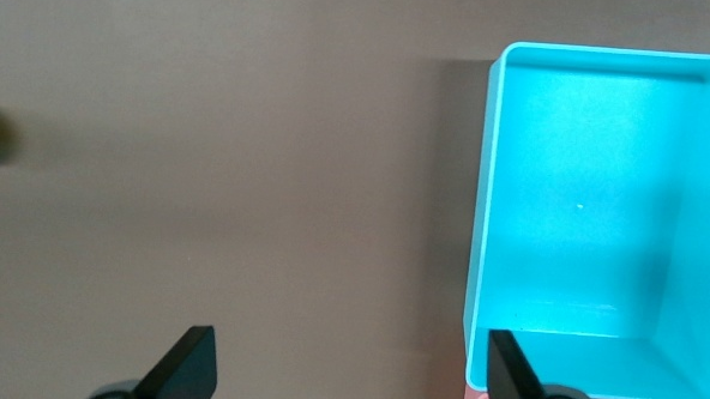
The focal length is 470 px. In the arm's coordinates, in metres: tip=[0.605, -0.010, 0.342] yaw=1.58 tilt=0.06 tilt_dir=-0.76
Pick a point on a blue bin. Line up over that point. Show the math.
Blue bin: pixel (621, 193)
Going straight down, the gripper lands at: (386, 176)
Gap right in the image ≈ 0.254 m
Gap up in the image ≈ -0.022 m
Image right, in the arm's axes = (cos(yaw), sin(yaw)) = (cos(1.58), sin(1.58)) = (-0.009, 1.000)
Image up, in the arm's axes = (-sin(yaw), cos(yaw)) = (-1.000, -0.009)
Move = gap right · image right + gap up · image up = 0.254 · (-0.009, 1.000) + (-0.022) · (-1.000, -0.009) = (0.020, 0.254) m
Target = tip + move = (0.605, -0.010) + (0.020, 0.254) = (0.625, 0.244) m
Distance to move = √(0.020² + 0.254²) = 0.255 m
Already lined up (within 0.02 m)? 0.255 ≥ 0.02, so no
